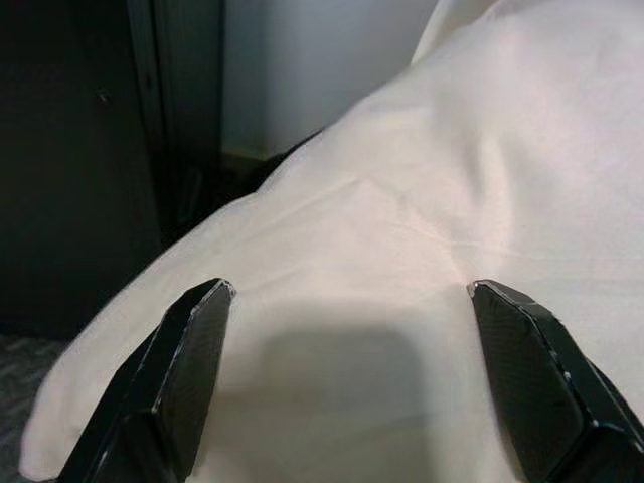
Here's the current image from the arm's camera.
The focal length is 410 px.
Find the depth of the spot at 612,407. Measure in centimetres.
approx. 6.7 cm

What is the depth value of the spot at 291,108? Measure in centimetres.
approx. 85.4 cm

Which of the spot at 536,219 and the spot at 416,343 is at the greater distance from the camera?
the spot at 536,219

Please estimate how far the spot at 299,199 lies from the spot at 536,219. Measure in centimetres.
approx. 7.5 cm

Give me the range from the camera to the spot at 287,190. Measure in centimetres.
approx. 14.3 cm

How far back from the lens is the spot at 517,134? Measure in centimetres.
approx. 13.9 cm

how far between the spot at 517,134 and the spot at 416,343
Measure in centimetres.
approx. 8.3 cm

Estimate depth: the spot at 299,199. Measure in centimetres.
approx. 13.8 cm

